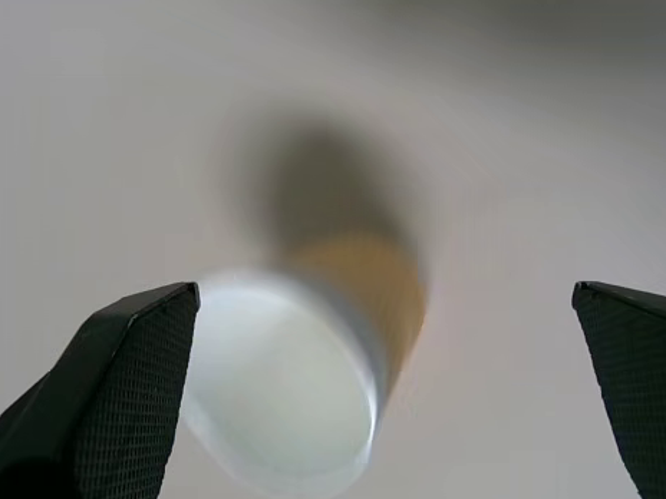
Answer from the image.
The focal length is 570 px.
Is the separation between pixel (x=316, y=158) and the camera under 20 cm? no
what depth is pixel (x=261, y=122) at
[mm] ~253 mm
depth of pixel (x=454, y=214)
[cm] ~22.5 cm
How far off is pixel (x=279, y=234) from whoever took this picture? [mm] ~269 mm
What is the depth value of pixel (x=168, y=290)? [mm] ~95 mm
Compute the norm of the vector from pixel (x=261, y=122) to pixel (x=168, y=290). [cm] ~17.0 cm
